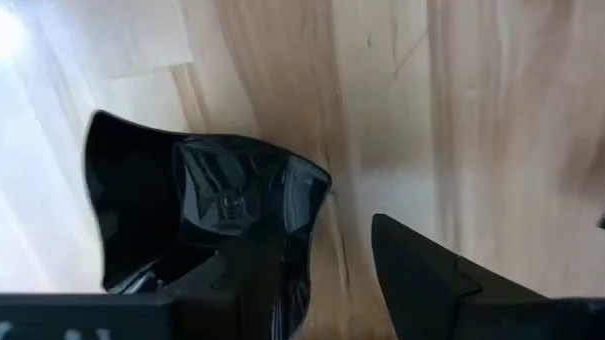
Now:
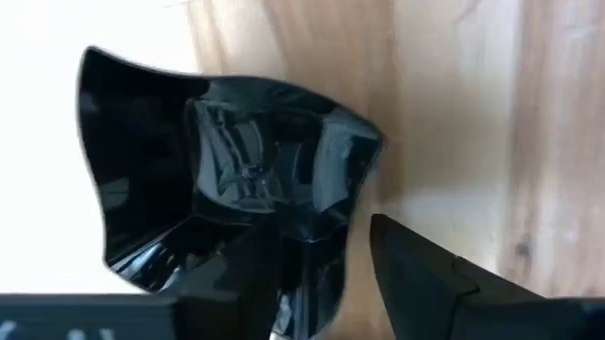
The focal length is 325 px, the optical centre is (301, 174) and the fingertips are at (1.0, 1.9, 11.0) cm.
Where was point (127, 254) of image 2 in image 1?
[123, 278]
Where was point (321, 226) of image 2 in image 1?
[291, 246]
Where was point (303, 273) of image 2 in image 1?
[276, 288]
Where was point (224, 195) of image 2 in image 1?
[205, 218]
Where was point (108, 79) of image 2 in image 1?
[109, 137]
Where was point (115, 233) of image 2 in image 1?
[112, 261]
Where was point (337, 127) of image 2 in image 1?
[299, 167]
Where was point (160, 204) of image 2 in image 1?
[152, 236]
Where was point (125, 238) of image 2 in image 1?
[120, 265]
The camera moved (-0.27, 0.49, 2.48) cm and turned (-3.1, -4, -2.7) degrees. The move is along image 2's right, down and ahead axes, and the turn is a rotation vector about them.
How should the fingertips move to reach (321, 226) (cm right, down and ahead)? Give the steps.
Match in image 1: (291, 246)
Lens distortion: small
Without the rotation = (291, 246) rotated by (3.1, 4, 2.7) degrees = (311, 228)
Parallax in x = 311 − 321 = -10 px
Pixels from centre = 311 − 301 = 10 px
Depth = (focal length × move right − pixels from centre × move ahead) ÷ parallax = (325 × (-0.27) − 10 × 2.48) ÷ (-10) = (-87.75 − 24.8) ÷ (-10) = -112.55 ÷ (-10) = 11.3 cm
Right of the camera = (x − centre x) × depth ÷ focal length = (321 − 301) × 11.3 ÷ 325 = 0.7 cm
Down from the camera = (y − centre y) × depth ÷ focal length = (226 − 174) × 11.3 ÷ 325 = 1.8 cm
Offset = (right, down, depth) − fingertips = (0.7, 1.8, 11.3) − (1.0, 1.9, 11.0) = (-0.3, -0.1, 0.3) cm
Between the fingers? yes
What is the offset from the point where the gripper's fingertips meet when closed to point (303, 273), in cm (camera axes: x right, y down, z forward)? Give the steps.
Match in image 1: (276, 288)
Lens distortion: small
Without the rotation = (276, 288) rotated by (3.1, 4, 2.7) degrees = (294, 268)
Parallax in x = 294 − 303 = -9 px, too small to triangulate
Depth ≈ 11.6 cm
Right of the camera = (x − centre x) × depth ÷ focal length = (303 − 301) × 11.6 ÷ 325 = 0.1 cm
Down from the camera = (y − centre y) × depth ÷ focal length = (273 − 174) × 11.6 ÷ 325 = 3.5 cm
Offset = (right, down, depth) − fingertips = (0.1, 3.5, 11.6) − (1.0, 1.9, 11.0) = (-0.9, 1.6, 0.6) cm
Between the fingers? maybe
